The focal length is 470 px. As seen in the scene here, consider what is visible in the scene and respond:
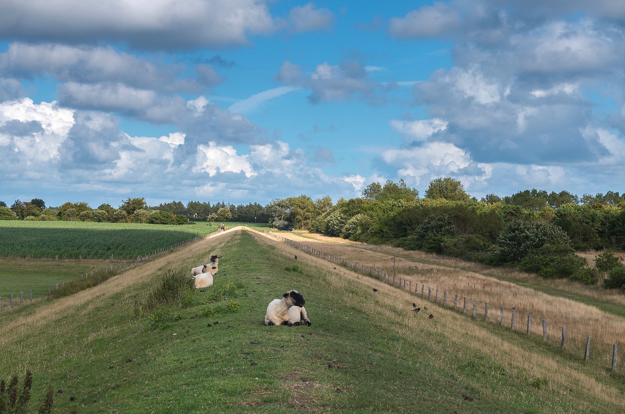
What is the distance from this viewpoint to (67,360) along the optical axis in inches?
617

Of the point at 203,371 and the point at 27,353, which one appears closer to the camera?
the point at 203,371

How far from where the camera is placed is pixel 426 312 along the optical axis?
2816cm

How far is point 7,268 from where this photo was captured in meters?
53.9

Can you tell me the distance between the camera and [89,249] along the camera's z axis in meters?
65.8

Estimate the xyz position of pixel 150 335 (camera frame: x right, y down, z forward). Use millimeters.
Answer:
(-5630, 4485, 16312)

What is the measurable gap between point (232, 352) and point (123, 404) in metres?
2.88

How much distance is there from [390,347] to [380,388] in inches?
236

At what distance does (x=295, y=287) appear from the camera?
24.6 meters

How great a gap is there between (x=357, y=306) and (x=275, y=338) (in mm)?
11525

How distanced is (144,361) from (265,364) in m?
4.35

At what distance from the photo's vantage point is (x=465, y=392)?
39.9ft

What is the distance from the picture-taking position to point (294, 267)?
3297 cm

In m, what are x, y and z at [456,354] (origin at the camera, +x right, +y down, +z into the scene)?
(5.63, 5.78, 18.38)

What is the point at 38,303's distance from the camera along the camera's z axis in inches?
1299

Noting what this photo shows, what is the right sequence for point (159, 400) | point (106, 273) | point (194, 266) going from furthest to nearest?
point (106, 273), point (194, 266), point (159, 400)

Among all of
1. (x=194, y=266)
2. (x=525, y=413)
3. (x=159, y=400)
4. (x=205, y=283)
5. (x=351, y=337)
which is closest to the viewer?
(x=159, y=400)

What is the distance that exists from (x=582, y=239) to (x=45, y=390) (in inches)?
2782

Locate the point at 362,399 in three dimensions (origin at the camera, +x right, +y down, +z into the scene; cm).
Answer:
(97, 376, 914)

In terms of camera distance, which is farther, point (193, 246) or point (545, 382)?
point (193, 246)

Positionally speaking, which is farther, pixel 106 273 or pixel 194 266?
pixel 106 273

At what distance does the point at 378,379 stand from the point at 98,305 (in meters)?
20.6

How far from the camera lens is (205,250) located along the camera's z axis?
4900 cm
